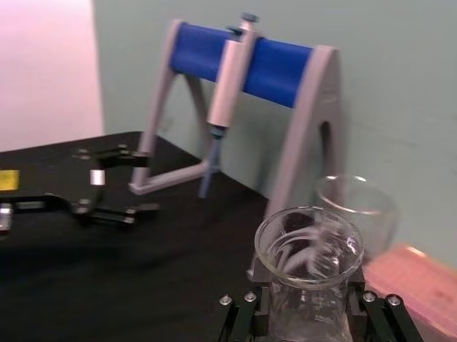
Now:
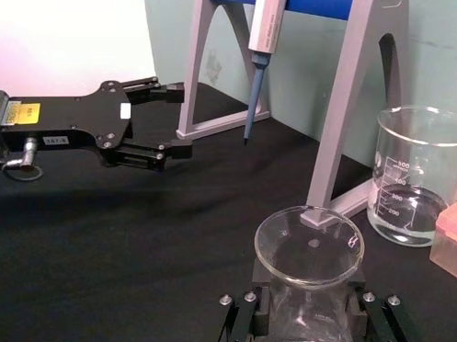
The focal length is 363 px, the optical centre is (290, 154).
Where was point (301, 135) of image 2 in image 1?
[248, 190]
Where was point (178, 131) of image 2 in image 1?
[132, 185]
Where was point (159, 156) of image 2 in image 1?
[129, 220]
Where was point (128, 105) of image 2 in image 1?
[100, 172]
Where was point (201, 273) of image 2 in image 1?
[161, 325]
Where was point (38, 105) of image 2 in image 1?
[16, 172]
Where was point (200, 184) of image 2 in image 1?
[156, 239]
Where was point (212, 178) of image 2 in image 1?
[167, 233]
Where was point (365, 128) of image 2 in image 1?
[306, 188]
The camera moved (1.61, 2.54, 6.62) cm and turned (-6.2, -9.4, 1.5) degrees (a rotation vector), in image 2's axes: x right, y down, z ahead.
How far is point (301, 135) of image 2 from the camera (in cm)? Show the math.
Same point in image 1: (248, 190)
Lens distortion: small
Without the rotation = (248, 190) rotated by (6.2, 9.4, -1.5) degrees = (308, 151)
Parallax in y = 151 - 135 = 16 px
Pixels from centre = 151 - 154 = -3 px
Depth = (focal length · move down - pixels from centre · move ahead) / parallax = (363 · 2.54 - (-3) · 6.62) / 16 = (922.02 - (-19.86)) / 16 = 941.88 / 16 = 58.9 cm
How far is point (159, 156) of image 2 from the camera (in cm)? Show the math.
Same point in image 1: (129, 220)
Lens distortion: small
Without the rotation = (129, 220) rotated by (6.2, 9.4, -1.5) degrees = (199, 181)
Parallax in x = 199 - 159 = 40 px
Pixels from centre = 199 - 290 = -91 px
Depth = (focal length · move right - pixels from centre · move ahead) / parallax = (363 · 1.61 - (-91) · 6.62) / 40 = (584.43 - (-602.42)) / 40 = 1186.85 / 40 = 29.7 cm
